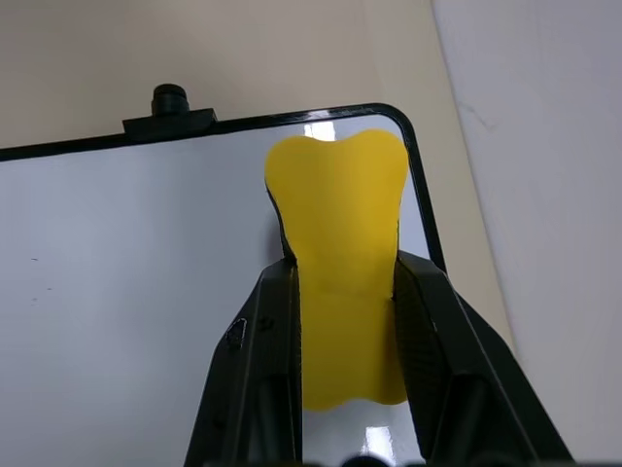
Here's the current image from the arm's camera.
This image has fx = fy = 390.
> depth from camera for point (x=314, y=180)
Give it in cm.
Maybe 9.3 cm.
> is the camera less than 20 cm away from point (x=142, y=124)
yes
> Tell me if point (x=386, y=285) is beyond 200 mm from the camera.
no
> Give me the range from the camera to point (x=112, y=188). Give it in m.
Roughly 0.130 m.
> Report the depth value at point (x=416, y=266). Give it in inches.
Roughly 3.4 in.
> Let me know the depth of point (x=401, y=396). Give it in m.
Approximately 0.093 m.
